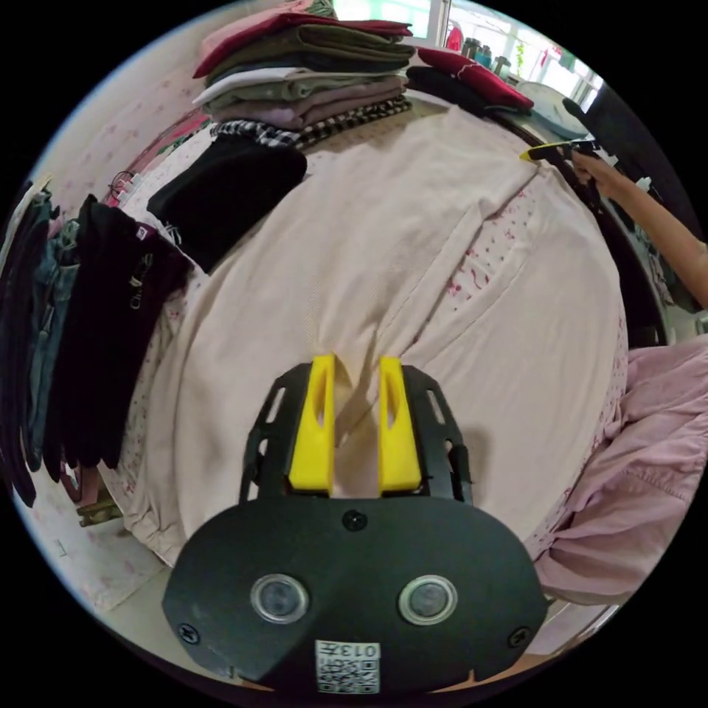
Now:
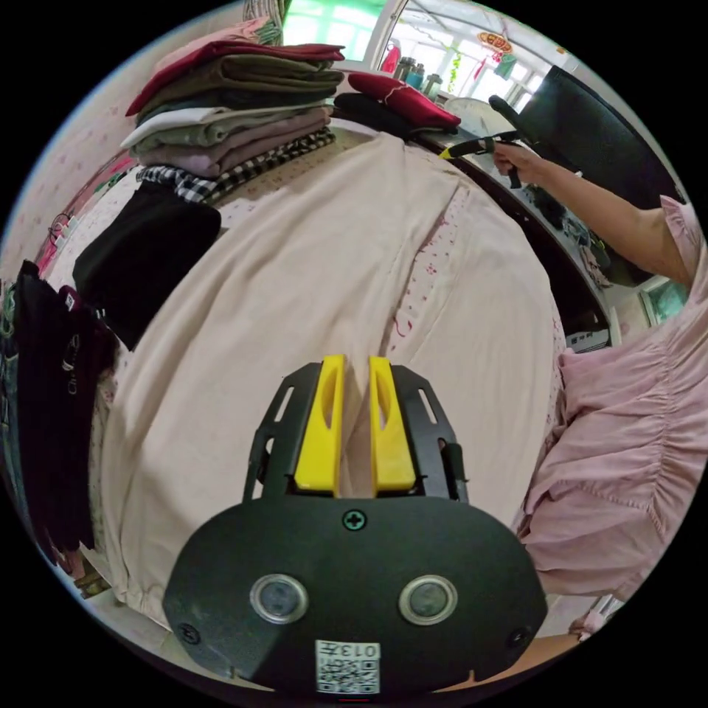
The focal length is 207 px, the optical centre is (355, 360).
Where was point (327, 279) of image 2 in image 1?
[408, 226]
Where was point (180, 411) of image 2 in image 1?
[248, 330]
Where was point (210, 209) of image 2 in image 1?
[297, 154]
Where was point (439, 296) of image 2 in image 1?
[515, 259]
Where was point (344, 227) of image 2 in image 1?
[426, 184]
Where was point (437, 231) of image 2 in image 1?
[514, 202]
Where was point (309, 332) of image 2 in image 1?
[389, 269]
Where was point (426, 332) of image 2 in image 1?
[501, 290]
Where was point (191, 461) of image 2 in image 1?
[249, 379]
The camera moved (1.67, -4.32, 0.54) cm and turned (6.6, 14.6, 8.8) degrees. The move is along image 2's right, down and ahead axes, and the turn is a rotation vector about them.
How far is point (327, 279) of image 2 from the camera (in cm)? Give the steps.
Same point in image 1: (408, 226)
Lens distortion: too large to triangulate
Estimated depth ~ 23.5 cm
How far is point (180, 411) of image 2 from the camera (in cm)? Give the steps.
Same point in image 1: (248, 330)
Lens distortion: too large to triangulate
Estimated depth ~ 17.0 cm
